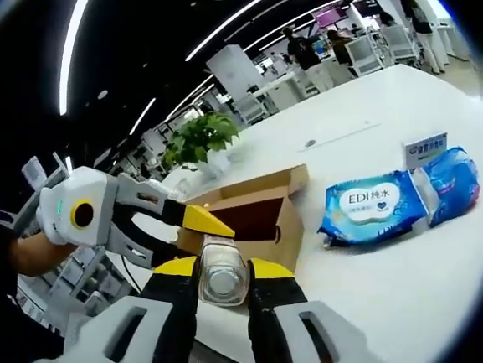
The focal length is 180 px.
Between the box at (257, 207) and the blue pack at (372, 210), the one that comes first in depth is the blue pack.
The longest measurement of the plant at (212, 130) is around 37.0 cm.
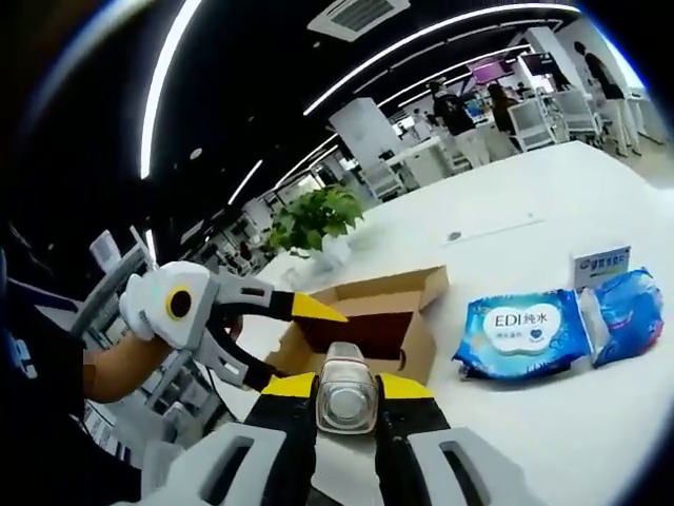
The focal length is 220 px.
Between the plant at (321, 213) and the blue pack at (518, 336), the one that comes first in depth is the blue pack.
